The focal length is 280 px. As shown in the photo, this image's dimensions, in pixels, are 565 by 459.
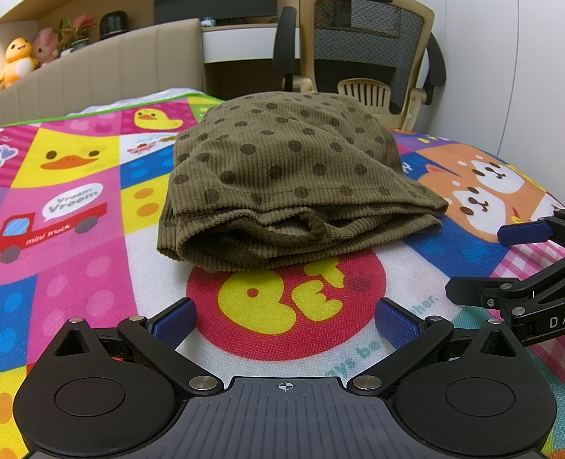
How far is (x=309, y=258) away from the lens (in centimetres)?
19.0

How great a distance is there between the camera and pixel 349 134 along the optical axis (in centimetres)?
23.7

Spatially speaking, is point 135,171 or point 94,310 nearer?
point 94,310

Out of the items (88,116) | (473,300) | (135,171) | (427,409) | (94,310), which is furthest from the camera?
(88,116)

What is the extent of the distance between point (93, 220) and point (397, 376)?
0.315 m

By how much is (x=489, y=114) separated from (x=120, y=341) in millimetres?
987

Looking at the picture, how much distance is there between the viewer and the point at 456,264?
179 millimetres

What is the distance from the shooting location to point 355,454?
0.038 m

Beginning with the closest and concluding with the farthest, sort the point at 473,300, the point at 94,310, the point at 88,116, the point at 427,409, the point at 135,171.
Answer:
the point at 427,409
the point at 473,300
the point at 94,310
the point at 135,171
the point at 88,116

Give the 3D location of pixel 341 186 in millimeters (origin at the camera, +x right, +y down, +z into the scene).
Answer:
(42, -31, 197)

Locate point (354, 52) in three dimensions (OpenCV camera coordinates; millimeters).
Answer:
(244, -615, 819)

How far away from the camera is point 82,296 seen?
0.180 m

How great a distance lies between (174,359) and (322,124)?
8.65 inches

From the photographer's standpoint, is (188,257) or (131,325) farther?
(188,257)

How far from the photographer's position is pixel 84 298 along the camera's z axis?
17.9cm

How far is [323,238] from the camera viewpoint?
0.184 metres

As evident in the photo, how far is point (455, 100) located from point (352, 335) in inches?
40.56

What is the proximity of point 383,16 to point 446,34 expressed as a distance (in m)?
0.286

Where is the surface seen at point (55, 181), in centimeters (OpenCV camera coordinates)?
(-35.4, -7.8, 33.1)

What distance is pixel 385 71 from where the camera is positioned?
865 mm

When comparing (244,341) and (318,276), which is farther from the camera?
(318,276)

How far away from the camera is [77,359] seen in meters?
0.060

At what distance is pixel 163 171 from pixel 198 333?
25.3 centimetres
